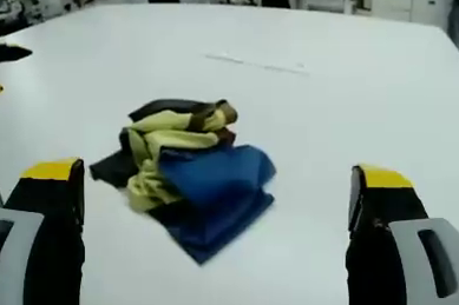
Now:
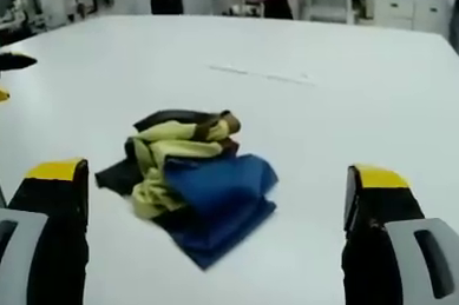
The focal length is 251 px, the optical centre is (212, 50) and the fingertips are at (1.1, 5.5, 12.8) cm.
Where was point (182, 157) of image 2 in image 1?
[178, 148]
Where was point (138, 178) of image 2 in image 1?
[133, 170]
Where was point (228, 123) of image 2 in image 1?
[224, 112]
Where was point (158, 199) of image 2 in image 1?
[154, 192]
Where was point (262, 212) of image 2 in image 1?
[260, 205]
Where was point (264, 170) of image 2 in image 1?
[262, 161]
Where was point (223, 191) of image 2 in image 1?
[220, 184]
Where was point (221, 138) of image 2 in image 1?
[217, 128]
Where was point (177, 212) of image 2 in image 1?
[173, 205]
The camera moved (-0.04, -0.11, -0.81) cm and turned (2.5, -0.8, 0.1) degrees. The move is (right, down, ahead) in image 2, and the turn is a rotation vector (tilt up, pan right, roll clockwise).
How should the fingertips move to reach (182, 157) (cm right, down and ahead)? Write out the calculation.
Match in image 1: (178, 148)
Lens distortion: small
Without the rotation = (178, 148) rotated by (-2.5, 0.8, -0.1) degrees = (181, 161)
Disparity in y = 161 - 157 = 4 px, too small to triangulate
Depth: about 25.7 cm
Right of the camera: about -3.3 cm
Down from the camera: about 11.8 cm
From the fingertips = (right, down, depth) - fingertips = (-3.3, 11.8, 25.7) - (1.1, 5.5, 12.8) = (-4.4, 6.3, 12.9) cm
Between the fingers? no
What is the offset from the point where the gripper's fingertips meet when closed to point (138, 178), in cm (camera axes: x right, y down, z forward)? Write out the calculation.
Match in image 1: (133, 170)
Lens distortion: too large to triangulate
Depth: about 29.0 cm
Right of the camera: about -9.7 cm
Down from the camera: about 16.9 cm
From the fingertips = (right, down, depth) - fingertips = (-9.7, 16.9, 29.0) - (1.1, 5.5, 12.8) = (-10.8, 11.4, 16.2) cm
Between the fingers? no
